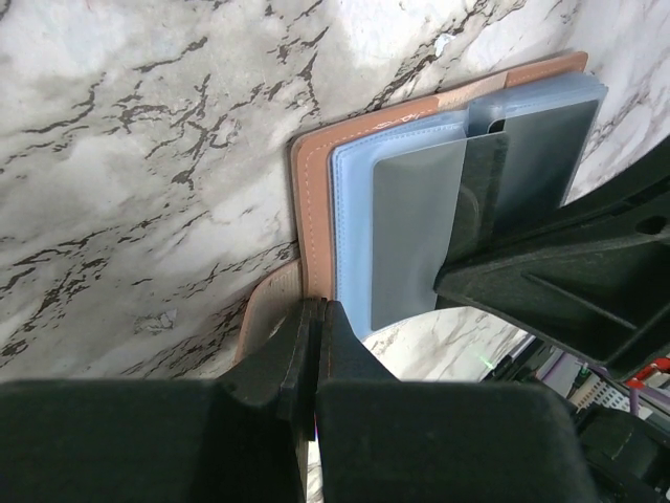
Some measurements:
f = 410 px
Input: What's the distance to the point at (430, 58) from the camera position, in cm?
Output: 13.3 cm
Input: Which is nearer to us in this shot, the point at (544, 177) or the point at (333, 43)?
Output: The point at (333, 43)
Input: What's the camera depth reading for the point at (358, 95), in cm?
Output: 12.2 cm
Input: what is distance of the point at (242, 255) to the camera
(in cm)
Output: 12.3 cm
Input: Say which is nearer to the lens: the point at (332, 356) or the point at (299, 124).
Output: The point at (332, 356)
